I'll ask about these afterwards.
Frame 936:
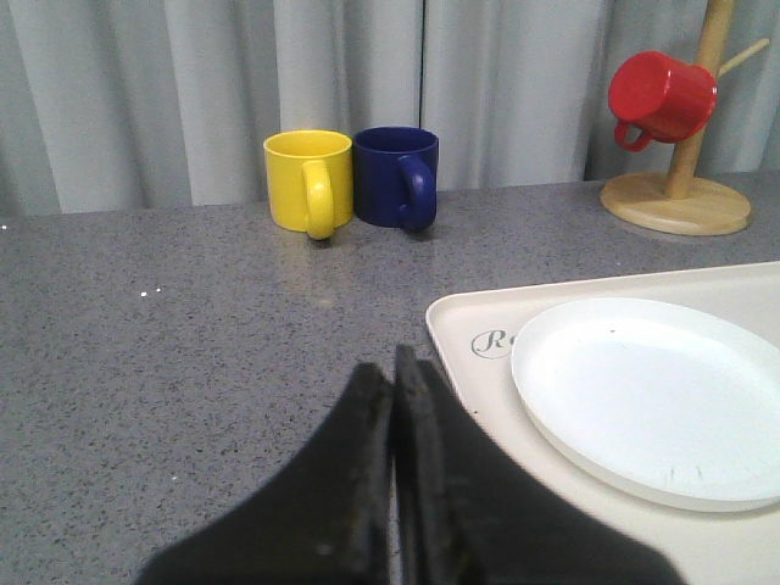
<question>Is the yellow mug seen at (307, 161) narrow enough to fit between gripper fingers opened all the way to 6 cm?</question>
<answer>Nope</answer>
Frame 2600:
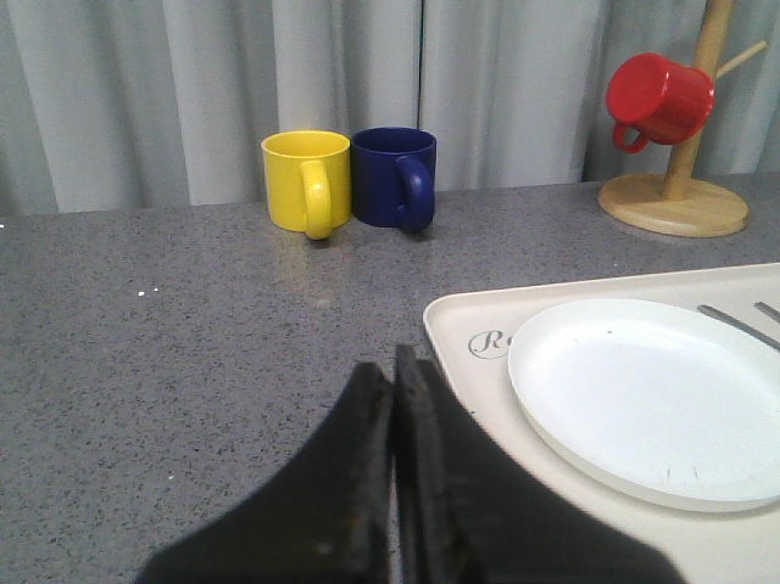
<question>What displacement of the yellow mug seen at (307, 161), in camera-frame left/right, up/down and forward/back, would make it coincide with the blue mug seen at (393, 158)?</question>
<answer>8.2 cm right, 0.4 cm up and 0.8 cm forward</answer>
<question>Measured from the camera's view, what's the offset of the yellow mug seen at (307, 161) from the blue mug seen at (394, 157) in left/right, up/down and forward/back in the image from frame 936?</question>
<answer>8.2 cm left, 0.5 cm down and 0.9 cm back</answer>
